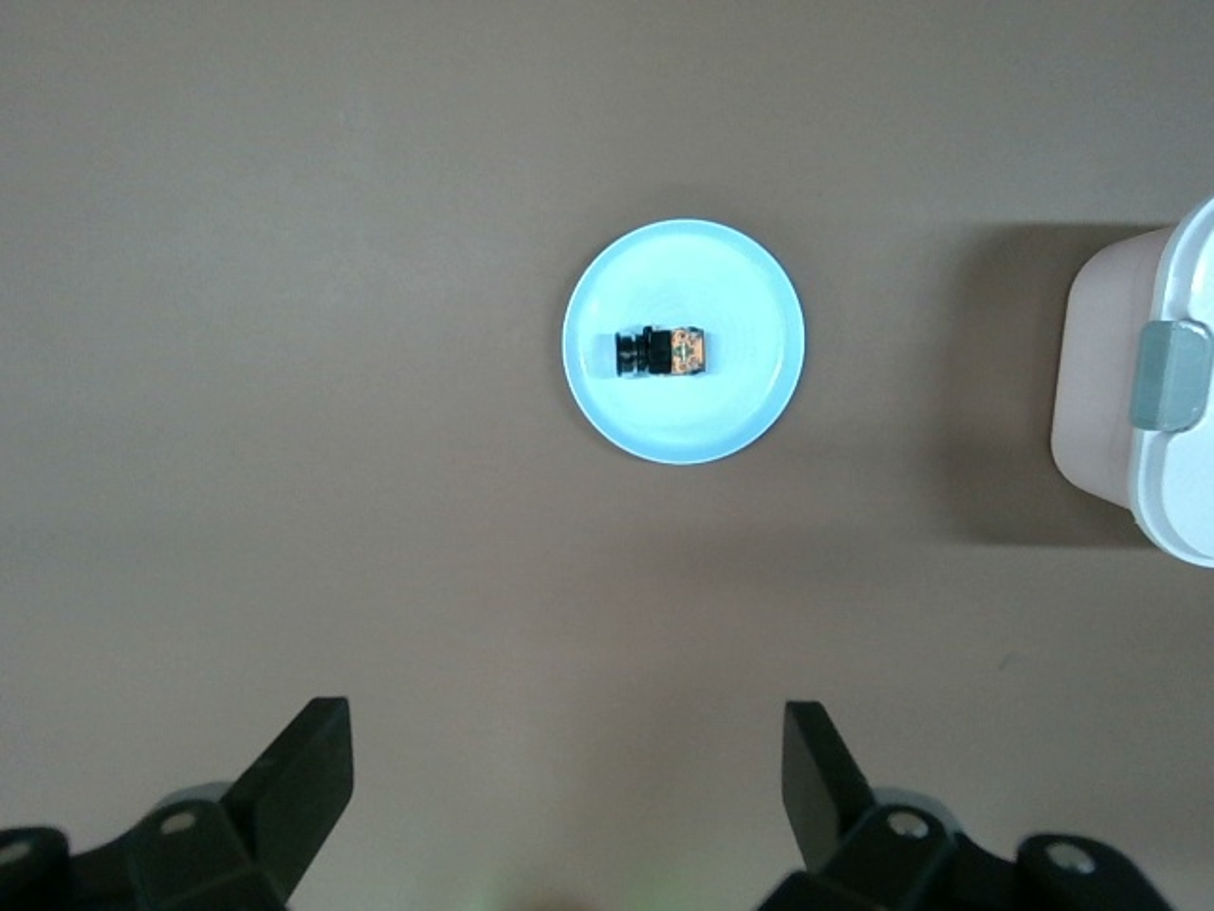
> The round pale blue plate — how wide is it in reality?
186 mm.
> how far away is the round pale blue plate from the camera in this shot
571 mm.
